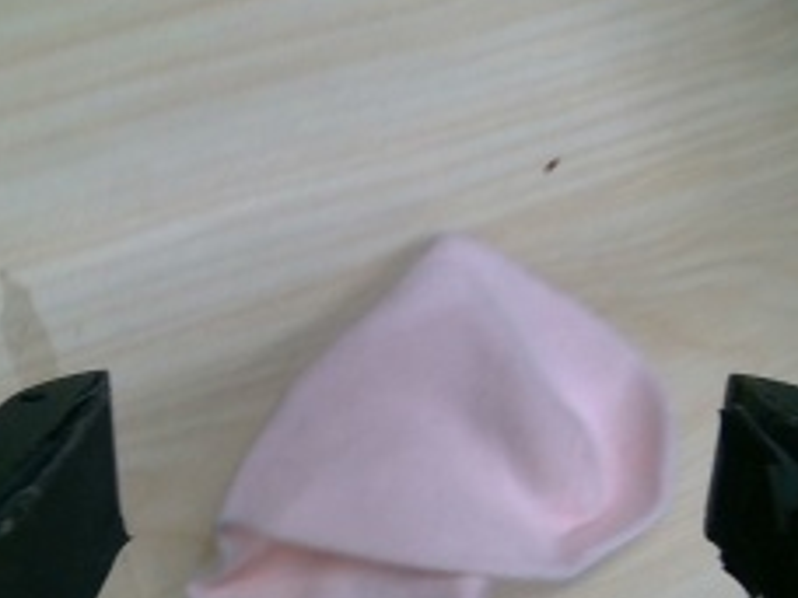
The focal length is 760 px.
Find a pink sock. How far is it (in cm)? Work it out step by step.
Pixel: (442, 512)
Endpoints: (277, 412), (528, 579)
Span in pixels = sqrt((528 - 277)^2 + (579 - 412)^2) = 301 px
Physical span ≈ 7.2 cm
Depth = focal length * physical span / span in pixels = 760 * 7.2 / 301 = 18.2 cm
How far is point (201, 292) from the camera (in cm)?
19.1
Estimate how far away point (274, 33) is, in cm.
20.1
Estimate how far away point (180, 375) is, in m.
0.188
